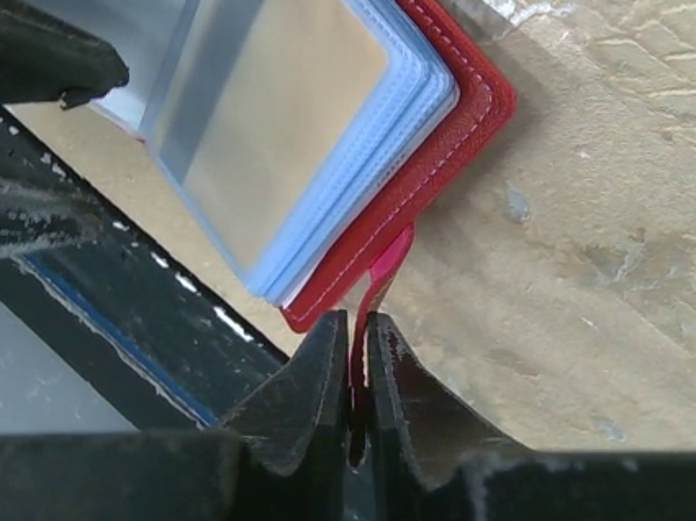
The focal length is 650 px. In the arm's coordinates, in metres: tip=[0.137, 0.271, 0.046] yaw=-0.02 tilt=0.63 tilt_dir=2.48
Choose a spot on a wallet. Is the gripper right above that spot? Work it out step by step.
Wallet: at (310, 99)
Spot straight below the gripper: (428, 256)
Gap right in the image ≈ -0.028 m
Gap up in the image ≈ 0.043 m
Image right, in the arm's axes = (cos(yaw), sin(yaw)) = (cos(-0.02), sin(-0.02)) = (1.000, -0.020)
Image up, in the arm's axes = (-sin(yaw), cos(yaw)) = (0.020, 1.000)
Move = gap right * image right + gap up * image up = -0.028 * (1.000, -0.020) + 0.043 * (0.020, 1.000) = (-0.027, 0.044) m
Target = tip + move = (0.137, 0.271) + (-0.027, 0.044) = (0.110, 0.315) m
Distance to move = sqrt((-0.027)^2 + 0.044^2) = 0.052 m
Lined up (within 0.02 m)? 0.052 >= 0.02, so no
